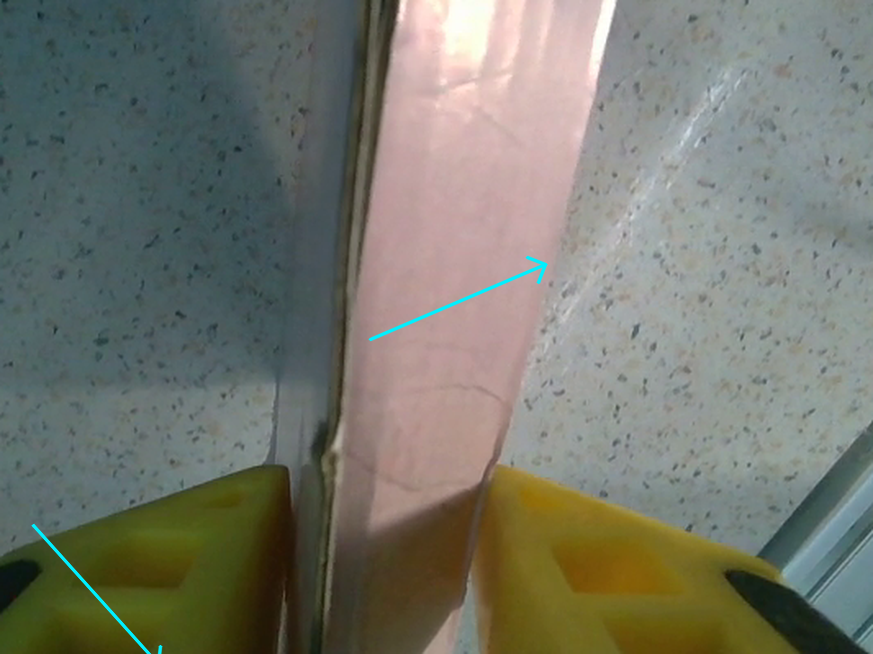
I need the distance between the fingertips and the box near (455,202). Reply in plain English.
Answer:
Right now, the box near (455,202) is 49 millimetres from the gripper tips.
